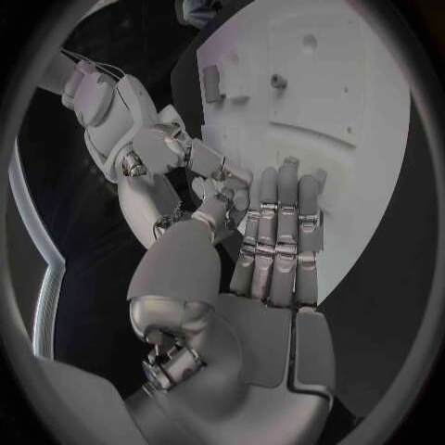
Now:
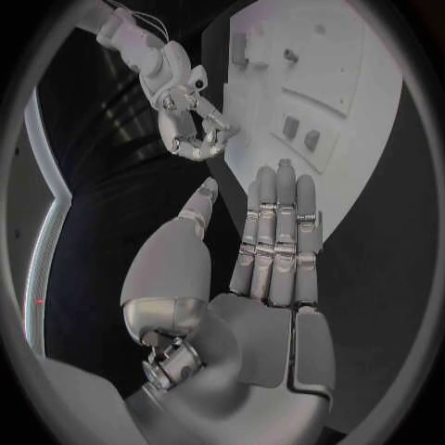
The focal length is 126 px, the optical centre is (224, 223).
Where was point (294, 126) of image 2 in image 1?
[295, 169]
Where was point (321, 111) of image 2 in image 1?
[324, 145]
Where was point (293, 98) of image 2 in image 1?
[287, 134]
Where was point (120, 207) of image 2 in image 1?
[115, 268]
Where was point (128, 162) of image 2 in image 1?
[117, 220]
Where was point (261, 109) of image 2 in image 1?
[249, 150]
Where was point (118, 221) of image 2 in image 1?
[115, 284]
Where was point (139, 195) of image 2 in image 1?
[132, 252]
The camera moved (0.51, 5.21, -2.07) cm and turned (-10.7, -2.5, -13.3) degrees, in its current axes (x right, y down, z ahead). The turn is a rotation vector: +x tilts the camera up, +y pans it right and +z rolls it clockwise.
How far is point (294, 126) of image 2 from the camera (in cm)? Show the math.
Match in image 1: (295, 169)
Lens distortion: too large to triangulate
Estimated depth: about 13.3 cm
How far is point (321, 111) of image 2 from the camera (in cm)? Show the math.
Match in image 1: (324, 145)
Lens distortion: too large to triangulate
Estimated depth: about 9.9 cm
